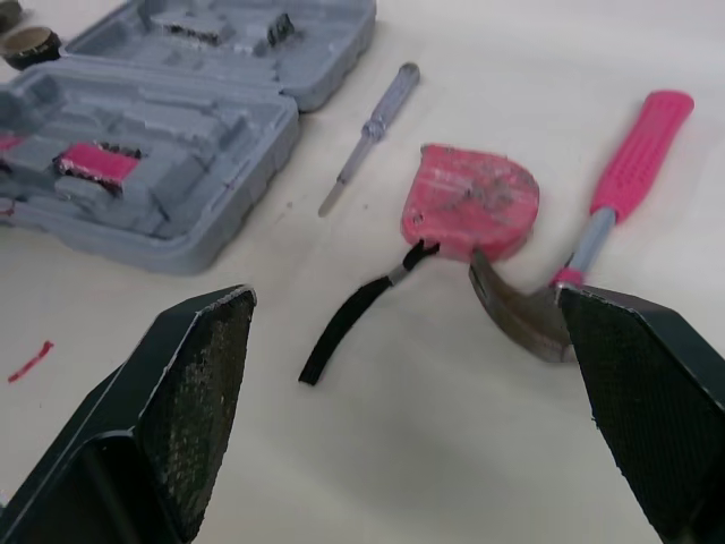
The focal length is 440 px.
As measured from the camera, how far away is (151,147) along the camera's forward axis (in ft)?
0.816

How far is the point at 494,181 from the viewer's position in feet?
0.665

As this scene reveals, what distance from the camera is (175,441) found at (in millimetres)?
62

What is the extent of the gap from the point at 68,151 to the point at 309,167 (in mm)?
130

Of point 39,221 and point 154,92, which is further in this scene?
point 154,92

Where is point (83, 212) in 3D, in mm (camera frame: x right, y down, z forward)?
(-136, -28, 219)

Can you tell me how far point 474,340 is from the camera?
0.167 metres

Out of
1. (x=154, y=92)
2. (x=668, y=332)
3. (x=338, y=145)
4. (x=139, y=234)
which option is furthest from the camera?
(x=154, y=92)

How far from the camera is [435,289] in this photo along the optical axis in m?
0.183

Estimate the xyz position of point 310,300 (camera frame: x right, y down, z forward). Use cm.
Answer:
(-2.0, 1.3, 18.6)

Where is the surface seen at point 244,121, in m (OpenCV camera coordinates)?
(-0.066, -0.084, 0.254)

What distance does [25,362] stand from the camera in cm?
17.7

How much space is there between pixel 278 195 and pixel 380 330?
9.3 cm

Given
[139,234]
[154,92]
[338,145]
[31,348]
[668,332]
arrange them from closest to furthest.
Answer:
[668,332] < [31,348] < [139,234] < [338,145] < [154,92]

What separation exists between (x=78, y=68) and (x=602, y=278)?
13.22 inches

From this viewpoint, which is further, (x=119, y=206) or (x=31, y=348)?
(x=119, y=206)

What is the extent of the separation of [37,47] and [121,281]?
0.841ft

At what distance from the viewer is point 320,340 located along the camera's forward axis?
0.575 ft

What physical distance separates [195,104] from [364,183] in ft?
0.404

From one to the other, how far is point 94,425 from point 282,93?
0.241 meters

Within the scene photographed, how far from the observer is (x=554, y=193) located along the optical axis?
0.205 m

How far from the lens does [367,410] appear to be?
0.155 metres

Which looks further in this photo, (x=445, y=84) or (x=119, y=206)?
(x=445, y=84)
